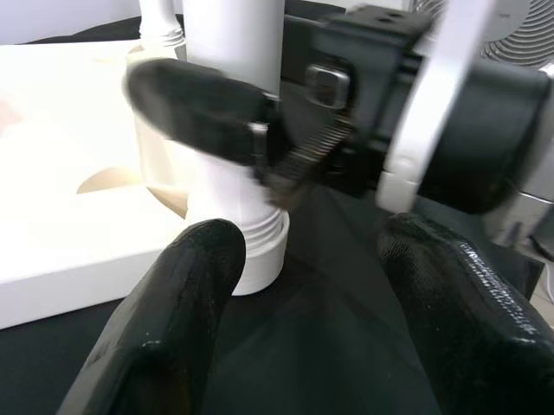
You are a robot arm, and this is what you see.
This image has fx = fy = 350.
> How far off is the spot at pixel [260, 39] from whoever took this picture (centimetres)?
13.4
> What's the camera's distance to the spot at pixel [384, 268] (centimetres)?
9.6
> Which sits closer to the camera, the spot at pixel [208, 239] or the spot at pixel [277, 250], in this frame?
spot at pixel [208, 239]
> distance the spot at pixel [277, 250] and the spot at pixel [384, 268]
(in centimetres)
10.3
> How far is the spot at pixel [208, 239] from the spot at pixel [250, 357] (centimetres)?
11.1
